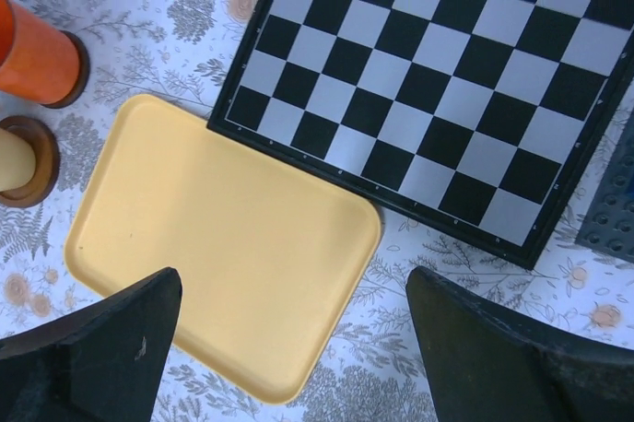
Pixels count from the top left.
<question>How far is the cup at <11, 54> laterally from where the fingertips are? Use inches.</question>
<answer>10.4in left</answer>
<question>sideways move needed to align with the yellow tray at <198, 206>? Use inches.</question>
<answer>3.9in left</answer>
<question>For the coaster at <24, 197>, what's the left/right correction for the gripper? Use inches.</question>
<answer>12.5in left</answer>
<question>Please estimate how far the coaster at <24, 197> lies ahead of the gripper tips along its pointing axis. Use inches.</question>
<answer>~9.5in</answer>
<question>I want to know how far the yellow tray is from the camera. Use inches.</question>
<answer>~16.3in</answer>
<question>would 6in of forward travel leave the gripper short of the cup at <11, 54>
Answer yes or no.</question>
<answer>Yes</answer>
